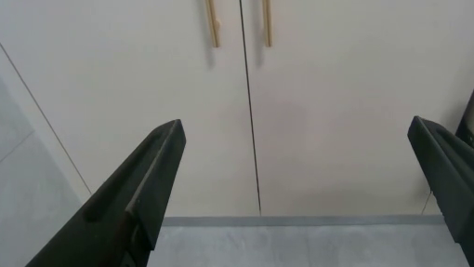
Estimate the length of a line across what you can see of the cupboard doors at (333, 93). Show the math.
True size ≈ 40.1 cm
Endpoints: (251, 93), (470, 93)
Size in pixels = 470 − 251 = 219 px
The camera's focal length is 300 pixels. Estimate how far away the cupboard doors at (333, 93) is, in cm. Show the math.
Distance from the camera = focal length × true size ÷ size in pixels = 300 × 40.1 ÷ 219 = 54.9 cm
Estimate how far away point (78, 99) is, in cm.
54.5
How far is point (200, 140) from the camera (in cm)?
61.0
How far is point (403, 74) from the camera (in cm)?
52.5
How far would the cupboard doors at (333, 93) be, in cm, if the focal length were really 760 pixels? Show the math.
Distance from the camera = focal length × true size ÷ size in pixels = 760 × 40.1 ÷ 219 = 139.2 cm
